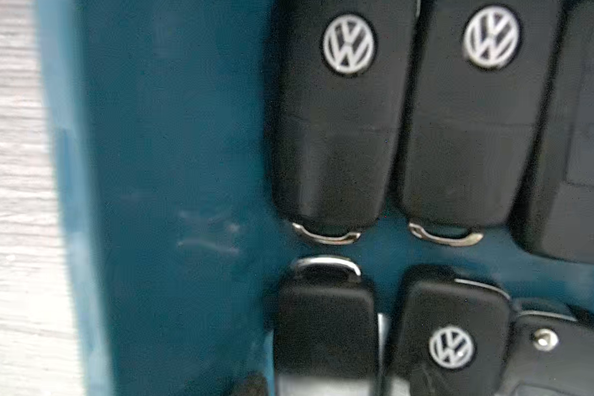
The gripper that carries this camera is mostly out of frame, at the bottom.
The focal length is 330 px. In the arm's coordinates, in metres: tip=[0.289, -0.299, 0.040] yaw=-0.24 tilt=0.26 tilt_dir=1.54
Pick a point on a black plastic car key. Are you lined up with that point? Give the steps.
Black plastic car key: pixel (323, 365)
Going straight down, the gripper lands at: (335, 366)
Offset right in the image ≈ -0.003 m
Offset up in the image ≈ 0.000 m
Image right, in the arm's axes = (cos(yaw), sin(yaw)) = (cos(-0.24), sin(-0.24)) = (0.971, -0.238)
Image up, in the arm's axes = (-sin(yaw), cos(yaw)) = (0.238, 0.971)
Move = offset right × image right + offset up × image up = -0.003 × (0.971, -0.238) + 0.000 × (0.238, 0.971) = (-0.003, 0.001) m
New position = tip + move = (0.289, -0.299) + (-0.003, 0.001) = (0.286, -0.298) m
Length of the move = √((-0.003)² + 0.001²) = 0.003 m
Lined up (within 0.02 m)? 0.003 < 0.02, so yes
